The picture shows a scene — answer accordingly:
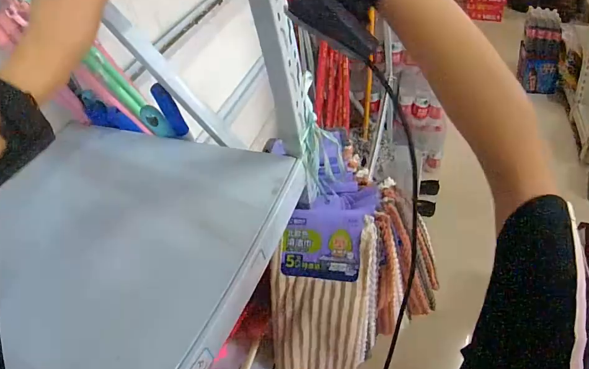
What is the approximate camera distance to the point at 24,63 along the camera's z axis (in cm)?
19.7

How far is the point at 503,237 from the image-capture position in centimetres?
23.9

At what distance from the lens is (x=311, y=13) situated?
24.7 centimetres

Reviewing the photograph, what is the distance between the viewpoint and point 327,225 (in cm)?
54.0

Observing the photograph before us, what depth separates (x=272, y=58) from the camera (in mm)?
410

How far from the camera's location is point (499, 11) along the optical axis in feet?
10.47
